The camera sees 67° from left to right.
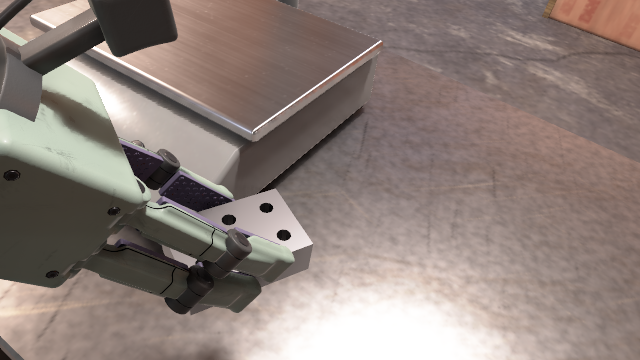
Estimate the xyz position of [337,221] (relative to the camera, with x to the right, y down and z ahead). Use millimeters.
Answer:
(18, 42, 493)

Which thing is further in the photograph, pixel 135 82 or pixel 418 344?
pixel 135 82

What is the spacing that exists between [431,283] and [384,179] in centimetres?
13.8

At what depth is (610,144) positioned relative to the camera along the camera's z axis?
2.02 m

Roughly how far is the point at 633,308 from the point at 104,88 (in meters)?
0.55

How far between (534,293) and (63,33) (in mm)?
443

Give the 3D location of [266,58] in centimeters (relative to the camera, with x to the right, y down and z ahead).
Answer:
(-5.5, -12.5, 50.2)

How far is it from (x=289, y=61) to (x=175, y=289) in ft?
1.08

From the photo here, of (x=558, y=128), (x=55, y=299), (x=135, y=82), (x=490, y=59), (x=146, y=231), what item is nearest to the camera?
(x=146, y=231)

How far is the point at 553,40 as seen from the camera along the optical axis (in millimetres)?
2666

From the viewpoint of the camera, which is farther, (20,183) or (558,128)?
(558,128)

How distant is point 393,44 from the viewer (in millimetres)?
2397

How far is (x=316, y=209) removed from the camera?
19.72 inches

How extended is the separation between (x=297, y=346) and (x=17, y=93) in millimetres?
299

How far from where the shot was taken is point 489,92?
2.19 metres

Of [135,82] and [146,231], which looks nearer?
[146,231]

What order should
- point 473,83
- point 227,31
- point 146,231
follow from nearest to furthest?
point 146,231, point 227,31, point 473,83

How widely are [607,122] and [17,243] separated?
7.931ft

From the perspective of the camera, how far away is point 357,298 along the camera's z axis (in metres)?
0.43

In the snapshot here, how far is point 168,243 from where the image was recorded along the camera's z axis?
0.668 ft

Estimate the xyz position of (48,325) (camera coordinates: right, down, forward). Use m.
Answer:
(-0.211, 0.113, 0.378)

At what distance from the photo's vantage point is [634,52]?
2690mm

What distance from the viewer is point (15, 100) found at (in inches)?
5.93
